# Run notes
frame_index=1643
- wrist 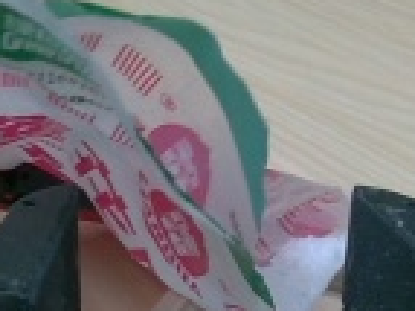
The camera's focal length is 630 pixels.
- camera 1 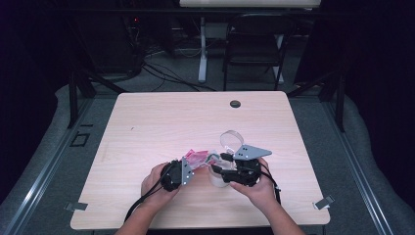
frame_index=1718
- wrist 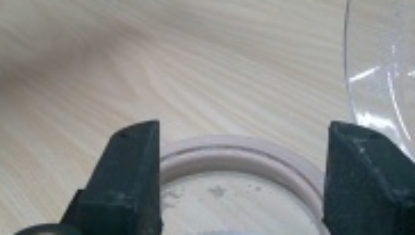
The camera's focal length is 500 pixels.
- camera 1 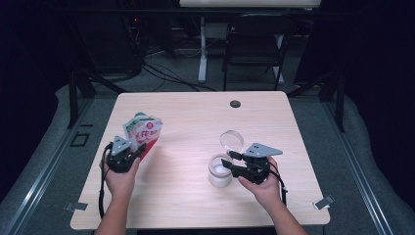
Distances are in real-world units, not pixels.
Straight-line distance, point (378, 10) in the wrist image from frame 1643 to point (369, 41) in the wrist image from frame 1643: 0.04 m.
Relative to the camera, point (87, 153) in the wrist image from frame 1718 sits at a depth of 0.30 m.
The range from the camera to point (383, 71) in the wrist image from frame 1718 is 0.14 m.
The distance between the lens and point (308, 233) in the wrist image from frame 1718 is 0.14 m.
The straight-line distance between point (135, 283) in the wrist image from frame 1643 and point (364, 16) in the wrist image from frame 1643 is 0.25 m.
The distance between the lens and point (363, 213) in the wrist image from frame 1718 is 0.08 m.
